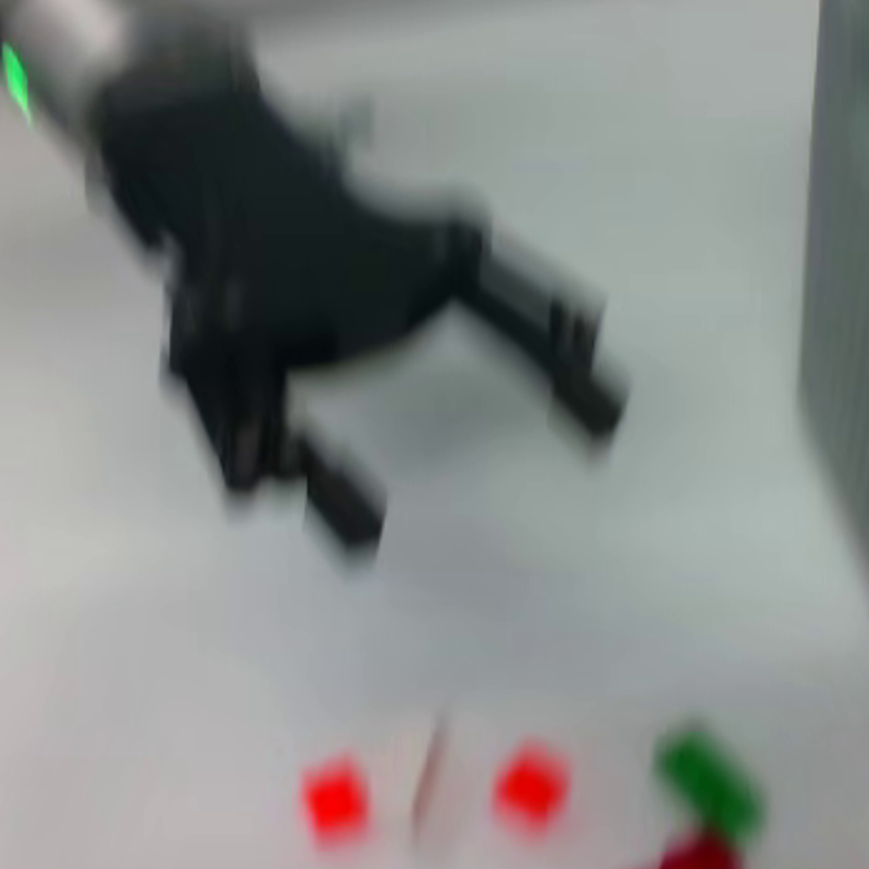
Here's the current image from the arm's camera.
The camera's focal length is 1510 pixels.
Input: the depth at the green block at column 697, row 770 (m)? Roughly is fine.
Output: 0.40
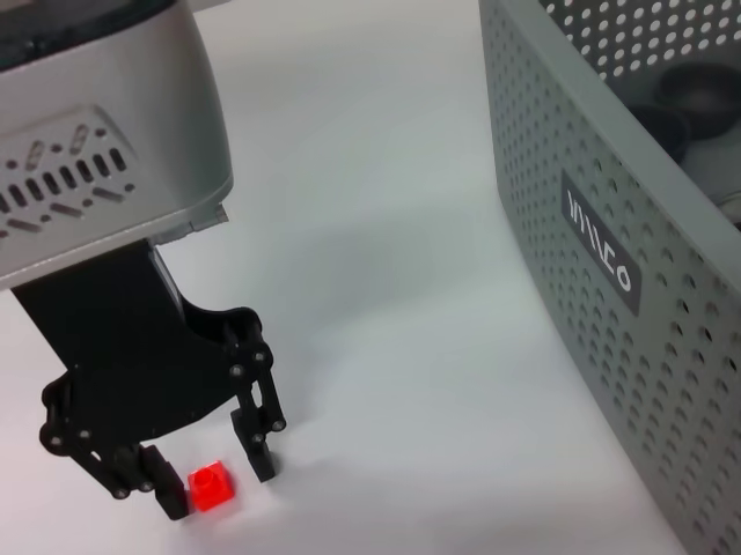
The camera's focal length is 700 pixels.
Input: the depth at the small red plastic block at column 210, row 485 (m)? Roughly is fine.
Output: 0.30
